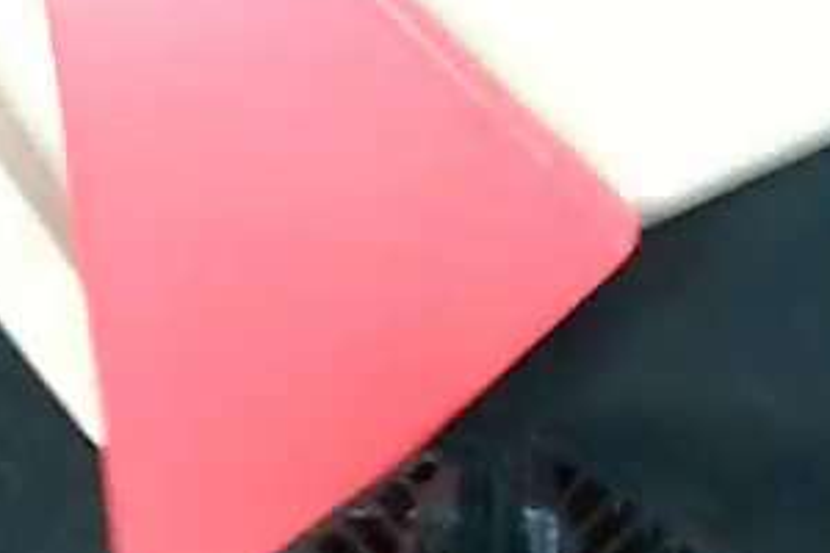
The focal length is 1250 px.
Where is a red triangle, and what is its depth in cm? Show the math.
Pixel: (266, 219)
Opposite edges: (68, 169), (527, 112)
Apparent size = √((527 − 68)² + (169 − 112)²) = 463 px
Actual size ≈ 4.4 cm
Depth = focal length × actual size / apparent size = 1250 × 4.4 / 463 = 11.9 cm
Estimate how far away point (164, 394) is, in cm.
13.1
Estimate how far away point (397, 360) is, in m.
0.131
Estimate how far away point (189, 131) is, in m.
0.120
